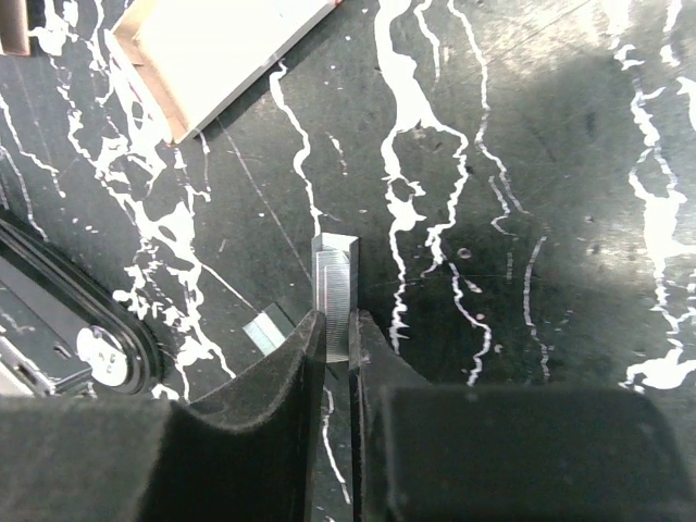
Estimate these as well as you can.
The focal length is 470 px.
Ranking the spot at <617, 132> and the spot at <531, 370> by depth, the farther comes out as the spot at <531, 370>.
The distance of the spot at <531, 370> from the spot at <42, 66> is about two hundred three millimetres.
Out of the spot at <330, 64> and the spot at <42, 66>, closest to the camera is the spot at <330, 64>.
From where the picture was taken, the spot at <247, 57> is about one hundred thirty-eight millimetres away.
Measured from the camera, the spot at <75, 46> is one hundred seventy millimetres away.
